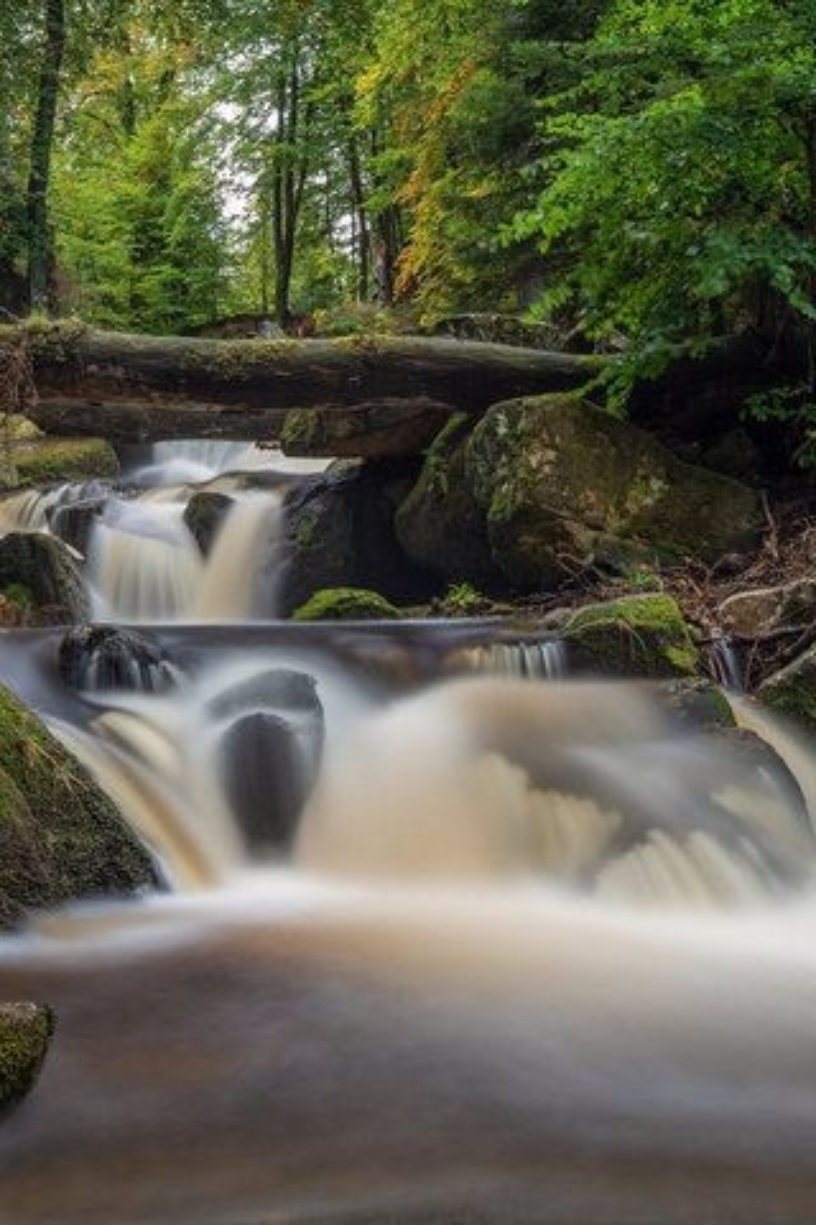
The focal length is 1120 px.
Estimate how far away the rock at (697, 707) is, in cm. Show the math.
Edge pixels: (657, 691), (737, 725)
Actual size ≈ 42.5 cm
Apparent size = sqrt((737 - 657)^2 + (725 - 691)^2) = 87 px
Distance = focal length * actual size / apparent size = 1120 * 42.5 / 87 = 547.1 cm
